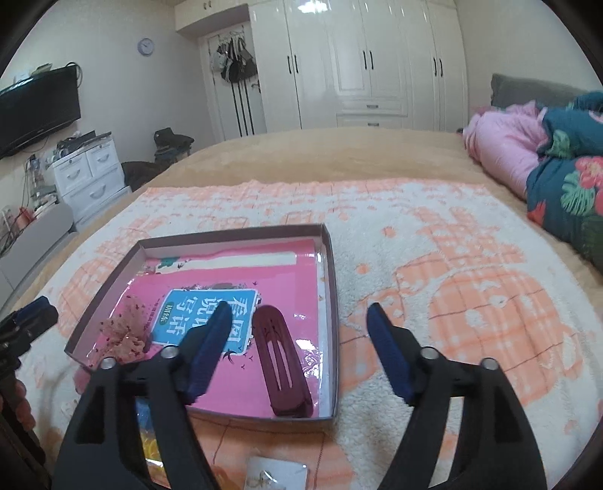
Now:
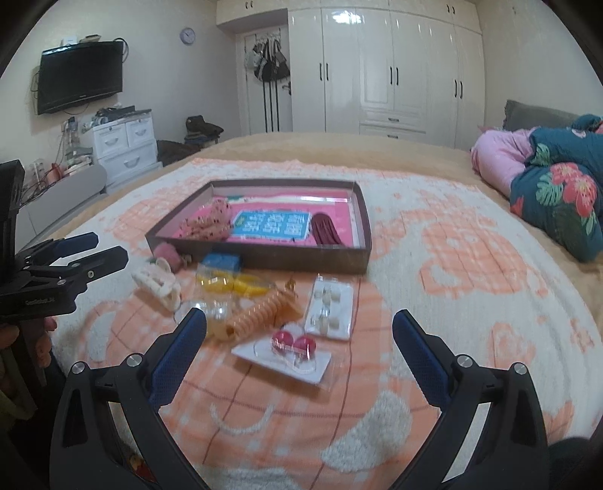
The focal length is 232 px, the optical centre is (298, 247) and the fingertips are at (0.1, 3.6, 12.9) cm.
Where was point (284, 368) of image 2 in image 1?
out of view
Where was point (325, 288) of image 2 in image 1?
[262, 475]
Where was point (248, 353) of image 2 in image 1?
out of view
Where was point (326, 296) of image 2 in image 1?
[264, 487]
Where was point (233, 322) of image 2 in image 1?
out of view
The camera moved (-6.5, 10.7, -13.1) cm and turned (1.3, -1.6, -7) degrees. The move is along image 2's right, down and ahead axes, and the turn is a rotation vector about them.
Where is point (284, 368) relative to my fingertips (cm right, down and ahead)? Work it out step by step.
In image 1: out of view, so can't triangulate
Depth ≈ 14.7 cm
Right of the camera ≈ -1.0 cm
Down from the camera ≈ 8.4 cm
Offset = (right, down, depth) - fingertips = (-1.0, 8.4, 14.7) - (0.1, 3.6, 12.9) = (-1.1, 4.8, 1.8) cm
Between the fingers? no
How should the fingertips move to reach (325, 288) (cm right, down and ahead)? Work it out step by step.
In image 1: (262, 475)
Lens distortion: too large to triangulate
Depth ≈ 22.4 cm
Right of the camera = (x - centre x) * depth / focal length = (325 - 298) * 22.4 / 232 = 2.6 cm
Down from the camera = (y - centre y) * depth / focal length = (288 - 247) * 22.4 / 232 = 4.0 cm
Offset = (right, down, depth) - fingertips = (2.6, 4.0, 22.4) - (0.1, 3.6, 12.9) = (2.5, 0.4, 9.5) cm
Between the fingers? no
